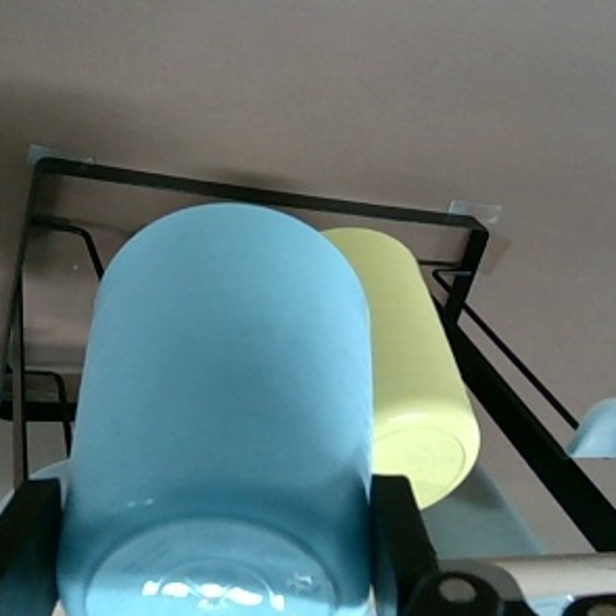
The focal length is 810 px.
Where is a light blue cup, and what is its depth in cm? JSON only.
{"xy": [211, 562], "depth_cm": 12.8}
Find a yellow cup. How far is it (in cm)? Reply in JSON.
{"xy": [424, 429], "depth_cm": 25.4}
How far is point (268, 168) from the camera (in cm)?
38.1
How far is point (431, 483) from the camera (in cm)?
27.1
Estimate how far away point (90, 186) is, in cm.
35.8
